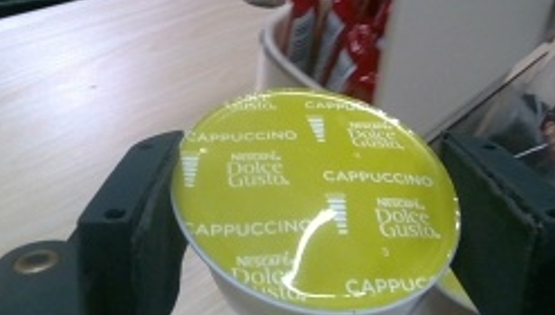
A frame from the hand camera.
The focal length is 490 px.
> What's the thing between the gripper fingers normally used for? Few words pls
making a coffee drink
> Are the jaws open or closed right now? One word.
open
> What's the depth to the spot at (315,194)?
8.4 centimetres
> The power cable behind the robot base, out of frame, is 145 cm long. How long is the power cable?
145 cm
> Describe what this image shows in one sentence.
A yellow-green Nescafé Dolce Gusto cappuccino capsule sits between two dark gripper fingers above a light wood-look table, with a white container of red packets behind it.
